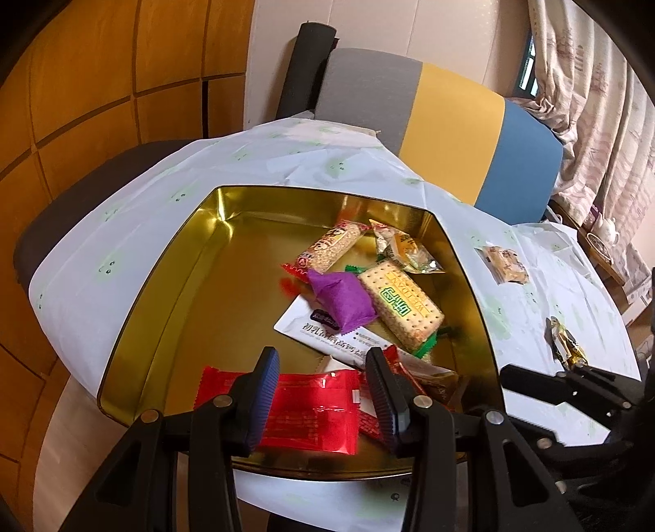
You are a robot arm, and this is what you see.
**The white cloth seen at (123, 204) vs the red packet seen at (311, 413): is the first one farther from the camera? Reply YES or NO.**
YES

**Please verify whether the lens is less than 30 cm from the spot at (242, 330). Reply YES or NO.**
YES

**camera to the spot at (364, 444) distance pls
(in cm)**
approximately 15.5 cm

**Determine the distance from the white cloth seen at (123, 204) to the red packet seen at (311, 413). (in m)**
approximately 0.431 m

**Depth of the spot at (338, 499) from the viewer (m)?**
approximately 0.128 m

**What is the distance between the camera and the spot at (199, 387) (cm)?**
approximately 15.5 cm

